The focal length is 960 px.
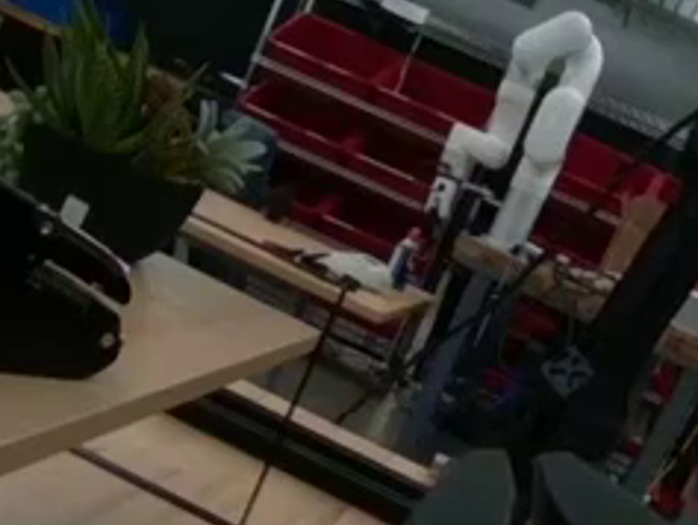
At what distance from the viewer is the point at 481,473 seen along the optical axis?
9.6 cm

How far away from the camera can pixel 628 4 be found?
4439mm

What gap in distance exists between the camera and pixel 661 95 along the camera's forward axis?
4415 millimetres

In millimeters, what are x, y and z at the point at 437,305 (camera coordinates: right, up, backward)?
(238, -115, -2504)

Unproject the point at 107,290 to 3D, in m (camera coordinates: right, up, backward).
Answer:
(-0.089, -0.011, -0.368)

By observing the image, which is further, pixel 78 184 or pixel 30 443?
pixel 78 184

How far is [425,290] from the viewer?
2.458 m

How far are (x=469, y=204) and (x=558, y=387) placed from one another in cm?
178.4

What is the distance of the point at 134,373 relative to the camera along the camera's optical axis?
0.408m

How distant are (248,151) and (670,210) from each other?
299 mm

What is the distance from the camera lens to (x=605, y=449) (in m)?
0.697

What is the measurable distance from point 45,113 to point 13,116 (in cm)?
2.7

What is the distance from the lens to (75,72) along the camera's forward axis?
1.781ft

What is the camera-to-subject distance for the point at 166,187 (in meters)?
0.569

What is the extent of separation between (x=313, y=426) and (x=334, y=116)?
325.1 centimetres

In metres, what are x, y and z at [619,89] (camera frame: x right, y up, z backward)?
(1.282, 0.806, -4.452)

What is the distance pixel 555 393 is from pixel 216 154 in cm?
30.1

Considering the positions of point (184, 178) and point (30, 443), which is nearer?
point (30, 443)

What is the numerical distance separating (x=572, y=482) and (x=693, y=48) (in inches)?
184.85

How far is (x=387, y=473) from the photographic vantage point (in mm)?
804
